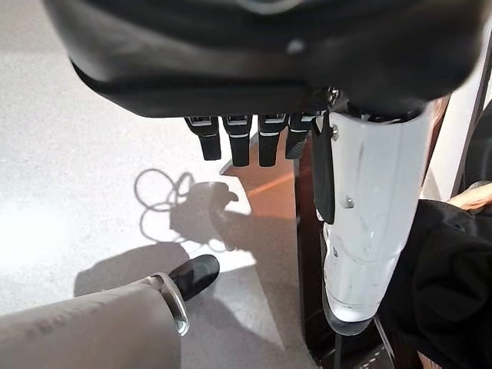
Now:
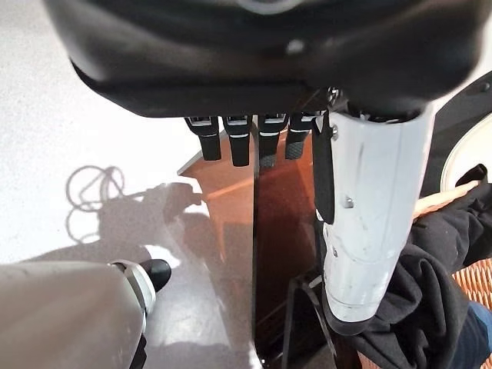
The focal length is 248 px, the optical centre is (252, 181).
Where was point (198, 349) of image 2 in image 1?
[250, 341]
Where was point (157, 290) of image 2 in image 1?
[208, 284]
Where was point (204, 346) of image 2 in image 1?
[255, 338]
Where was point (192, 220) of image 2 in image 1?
[236, 216]
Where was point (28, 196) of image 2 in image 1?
[95, 201]
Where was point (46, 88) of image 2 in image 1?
[103, 106]
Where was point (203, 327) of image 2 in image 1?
[253, 320]
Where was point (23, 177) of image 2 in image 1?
[90, 185]
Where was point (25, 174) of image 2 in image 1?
[92, 183]
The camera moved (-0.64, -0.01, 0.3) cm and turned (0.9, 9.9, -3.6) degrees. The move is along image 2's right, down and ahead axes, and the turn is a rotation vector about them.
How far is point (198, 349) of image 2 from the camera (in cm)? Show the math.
In image 1: (250, 341)
Lens distortion: small
With the camera's turn undone = (250, 341) rotated by (-0.9, -9.9, 3.6) degrees = (196, 348)
Disparity in x = 196 - 198 = -2 px, too small to triangulate
Estimated depth ≈ 46.9 cm
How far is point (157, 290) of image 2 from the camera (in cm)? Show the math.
In image 1: (208, 284)
Lens distortion: small
With the camera's turn undone = (208, 284) rotated by (-0.9, -9.9, 3.6) degrees = (154, 289)
Disparity in x = 154 - 157 = -3 px, too small to triangulate
Estimated depth ≈ 45.0 cm
